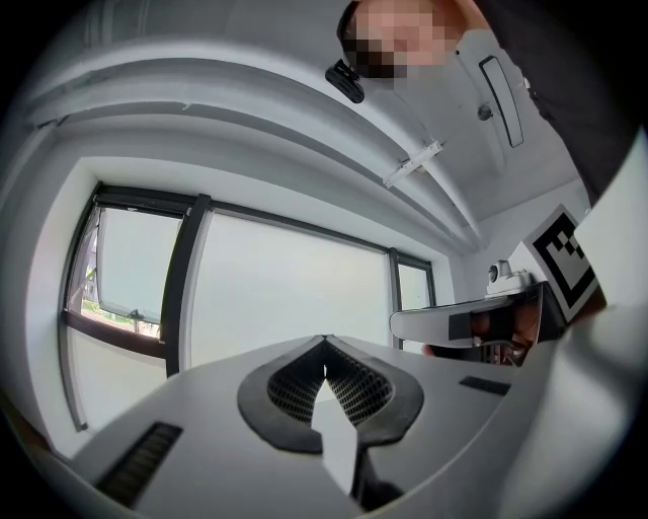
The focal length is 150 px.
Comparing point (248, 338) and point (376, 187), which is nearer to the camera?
point (248, 338)

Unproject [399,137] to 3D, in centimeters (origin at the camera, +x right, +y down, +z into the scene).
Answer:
(36.7, -61.7, 58.4)

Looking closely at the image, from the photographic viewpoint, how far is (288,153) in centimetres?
74.4

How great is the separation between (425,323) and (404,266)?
1657mm

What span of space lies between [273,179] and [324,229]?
52.6 centimetres

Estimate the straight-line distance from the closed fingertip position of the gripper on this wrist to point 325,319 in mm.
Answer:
979

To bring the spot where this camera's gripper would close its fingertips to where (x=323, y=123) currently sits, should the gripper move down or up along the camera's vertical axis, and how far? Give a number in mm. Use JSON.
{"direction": "up", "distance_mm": 687}

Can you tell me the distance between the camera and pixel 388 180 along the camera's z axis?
87.5 centimetres

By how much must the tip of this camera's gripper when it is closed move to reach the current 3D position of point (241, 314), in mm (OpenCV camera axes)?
(-478, 242, 666)

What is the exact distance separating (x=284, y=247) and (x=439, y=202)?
4.254 feet

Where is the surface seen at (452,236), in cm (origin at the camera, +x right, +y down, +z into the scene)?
(161.5, -32.8, 160.0)

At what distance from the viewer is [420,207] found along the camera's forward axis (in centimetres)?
115.1

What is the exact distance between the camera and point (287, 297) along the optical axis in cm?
93.3

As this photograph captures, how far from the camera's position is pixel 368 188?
100.7cm

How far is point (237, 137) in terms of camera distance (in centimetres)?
60.7

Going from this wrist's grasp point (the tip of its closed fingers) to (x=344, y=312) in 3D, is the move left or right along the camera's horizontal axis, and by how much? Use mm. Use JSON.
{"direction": "right", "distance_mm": 142}

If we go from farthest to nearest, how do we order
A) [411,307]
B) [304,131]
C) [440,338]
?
[411,307] > [304,131] > [440,338]

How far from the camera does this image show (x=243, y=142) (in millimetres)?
635

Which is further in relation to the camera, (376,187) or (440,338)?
(376,187)

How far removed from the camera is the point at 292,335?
34.96 inches

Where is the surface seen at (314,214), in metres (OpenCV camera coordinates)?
(-0.066, -0.306, 0.945)

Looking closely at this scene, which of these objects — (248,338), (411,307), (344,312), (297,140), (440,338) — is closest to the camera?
(440,338)

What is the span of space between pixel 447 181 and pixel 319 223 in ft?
3.11

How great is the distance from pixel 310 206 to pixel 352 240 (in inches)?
20.16

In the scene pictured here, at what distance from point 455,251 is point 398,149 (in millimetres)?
2046

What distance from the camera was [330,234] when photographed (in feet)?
3.75

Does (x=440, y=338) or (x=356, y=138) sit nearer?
(x=440, y=338)
